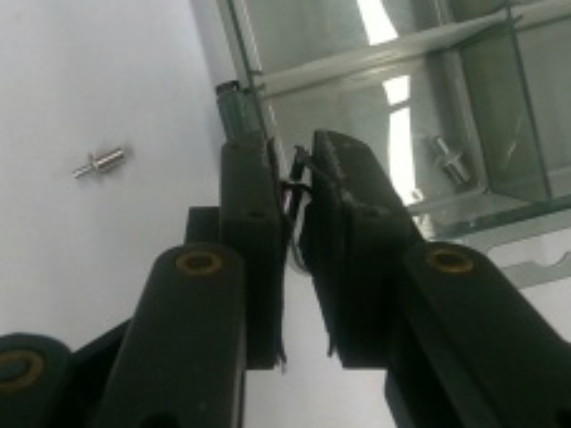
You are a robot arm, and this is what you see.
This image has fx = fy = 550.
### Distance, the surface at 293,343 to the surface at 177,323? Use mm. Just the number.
126

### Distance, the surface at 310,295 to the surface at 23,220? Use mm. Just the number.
98

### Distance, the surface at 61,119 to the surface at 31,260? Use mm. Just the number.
48

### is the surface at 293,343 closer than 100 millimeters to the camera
no

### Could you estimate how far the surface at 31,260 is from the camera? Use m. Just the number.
0.178

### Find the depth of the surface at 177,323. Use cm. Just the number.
6.2

